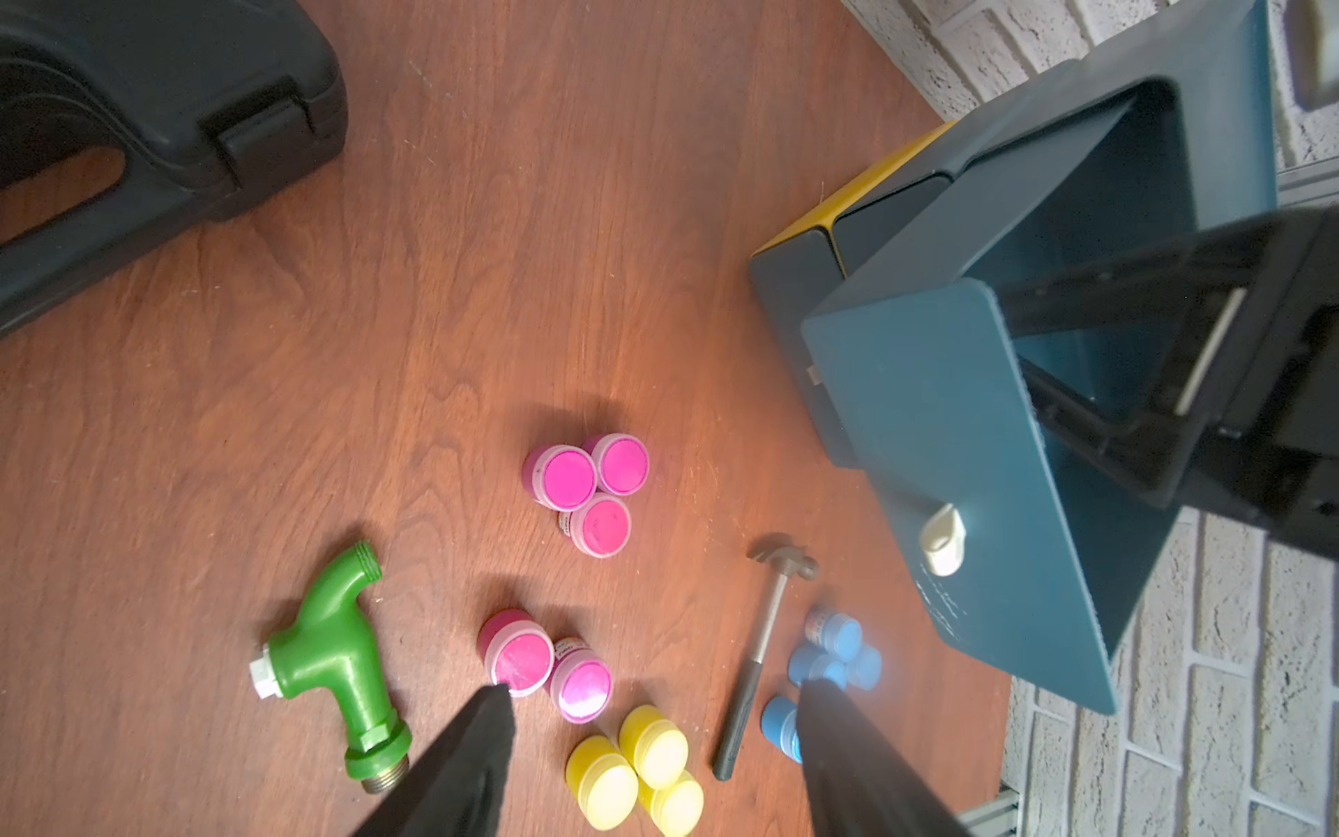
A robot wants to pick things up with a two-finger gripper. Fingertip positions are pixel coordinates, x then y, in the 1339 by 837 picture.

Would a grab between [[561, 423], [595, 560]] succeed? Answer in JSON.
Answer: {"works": true}

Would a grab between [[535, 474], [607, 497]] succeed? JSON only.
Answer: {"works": false, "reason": "too_narrow"}

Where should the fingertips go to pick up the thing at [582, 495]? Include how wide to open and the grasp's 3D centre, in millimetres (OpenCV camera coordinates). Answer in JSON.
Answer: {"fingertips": [[559, 561], [607, 411]], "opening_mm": 88, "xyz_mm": [-45, 31, 281]}

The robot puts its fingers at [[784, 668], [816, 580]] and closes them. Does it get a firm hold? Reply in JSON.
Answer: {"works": false, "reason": "misses"}

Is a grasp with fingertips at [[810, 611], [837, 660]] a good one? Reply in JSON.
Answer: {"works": false, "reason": "finger_hits_object"}

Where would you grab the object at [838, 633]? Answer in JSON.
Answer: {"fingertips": [[822, 688], [844, 601]]}

